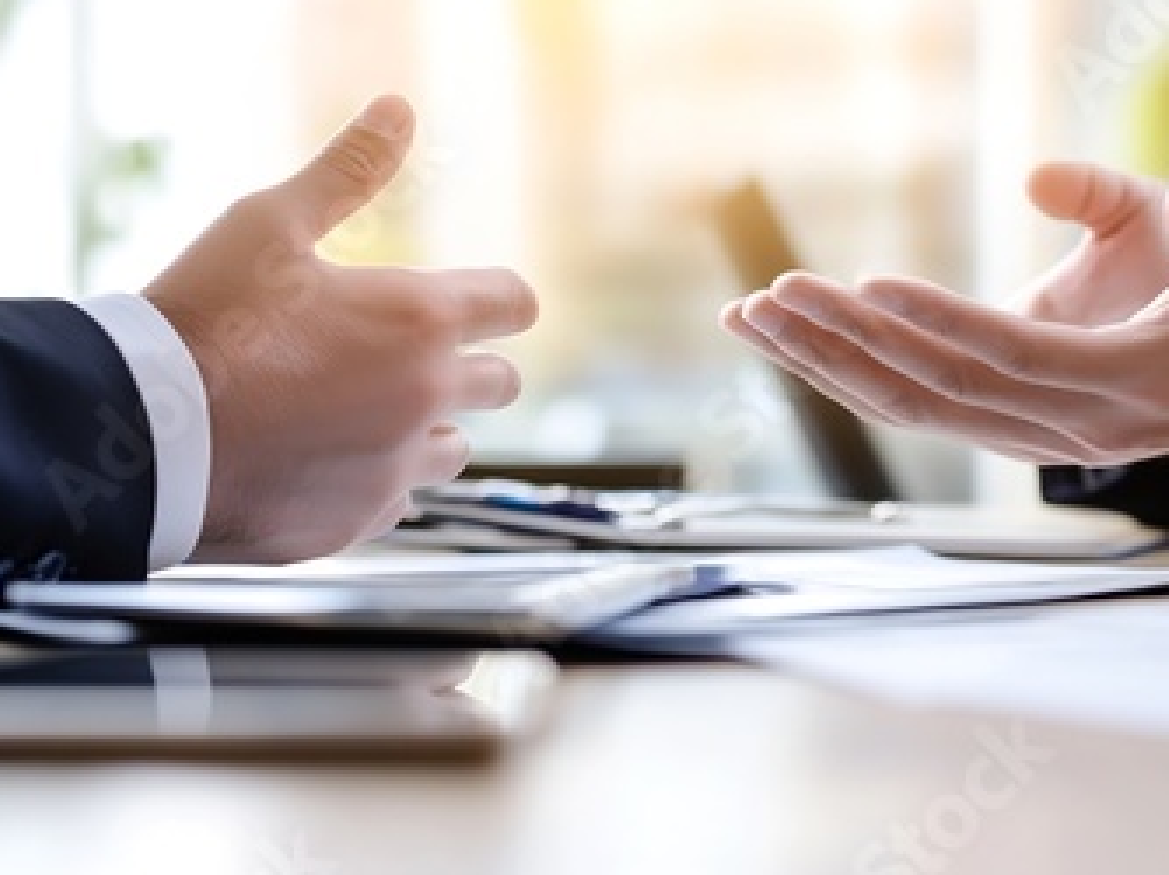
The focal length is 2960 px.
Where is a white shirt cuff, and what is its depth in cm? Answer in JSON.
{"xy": [166, 418], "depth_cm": 90.3}
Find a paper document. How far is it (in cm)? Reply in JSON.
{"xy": [897, 589], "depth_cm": 89.0}
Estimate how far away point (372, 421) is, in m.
0.979
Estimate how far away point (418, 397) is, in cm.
99.2
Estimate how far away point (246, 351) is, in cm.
94.7
